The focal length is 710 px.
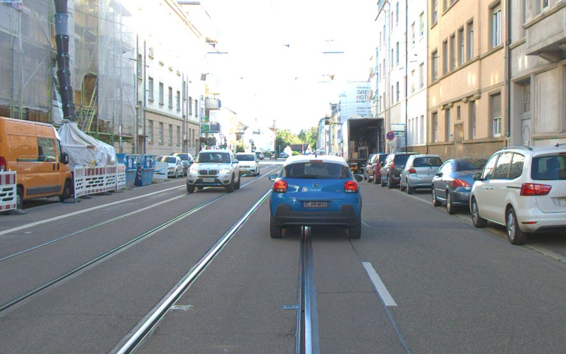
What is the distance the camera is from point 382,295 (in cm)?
801

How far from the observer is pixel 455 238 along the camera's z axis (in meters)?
13.6

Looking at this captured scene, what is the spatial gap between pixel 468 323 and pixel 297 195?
611cm

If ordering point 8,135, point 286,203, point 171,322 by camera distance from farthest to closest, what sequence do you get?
point 8,135, point 286,203, point 171,322

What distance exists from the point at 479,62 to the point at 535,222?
20.0m

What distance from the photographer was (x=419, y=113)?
157ft

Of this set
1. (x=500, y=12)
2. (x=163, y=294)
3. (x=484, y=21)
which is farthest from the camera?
(x=484, y=21)

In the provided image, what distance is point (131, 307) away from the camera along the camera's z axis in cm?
740

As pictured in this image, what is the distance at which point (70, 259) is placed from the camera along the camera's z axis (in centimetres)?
1072

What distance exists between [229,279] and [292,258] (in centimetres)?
195

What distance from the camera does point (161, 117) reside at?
6137cm

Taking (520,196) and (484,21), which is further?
(484,21)

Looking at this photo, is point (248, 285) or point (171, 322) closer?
point (171, 322)

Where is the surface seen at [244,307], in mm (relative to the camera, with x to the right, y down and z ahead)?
(-390, 1261, 7324)

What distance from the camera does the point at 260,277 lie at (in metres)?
9.00

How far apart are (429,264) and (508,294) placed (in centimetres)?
216

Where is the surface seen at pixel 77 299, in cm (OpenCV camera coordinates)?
(-219, 125, 783)

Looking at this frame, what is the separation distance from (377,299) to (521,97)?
797 inches

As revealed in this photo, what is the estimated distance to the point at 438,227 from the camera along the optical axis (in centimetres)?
1576

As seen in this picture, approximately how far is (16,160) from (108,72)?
19281mm

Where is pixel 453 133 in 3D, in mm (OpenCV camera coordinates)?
(8894, -2142, 36776)

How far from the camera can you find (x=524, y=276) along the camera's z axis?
9.46 metres

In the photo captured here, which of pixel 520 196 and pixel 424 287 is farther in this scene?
pixel 520 196
